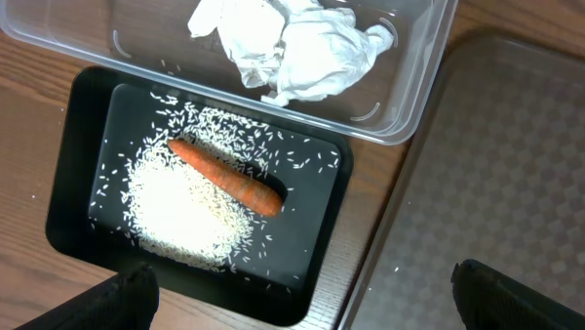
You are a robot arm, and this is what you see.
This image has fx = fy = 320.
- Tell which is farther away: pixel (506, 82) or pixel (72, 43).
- Pixel (72, 43).
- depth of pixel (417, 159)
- 30.5 cm.
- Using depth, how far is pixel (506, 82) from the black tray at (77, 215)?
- 45.8 cm.
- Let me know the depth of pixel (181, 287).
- 31.7 cm.
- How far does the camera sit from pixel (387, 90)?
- 30.5 cm.
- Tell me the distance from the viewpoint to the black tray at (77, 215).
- 34.8 cm.
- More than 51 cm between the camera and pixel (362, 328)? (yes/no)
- No.
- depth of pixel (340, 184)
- 30.9 cm.
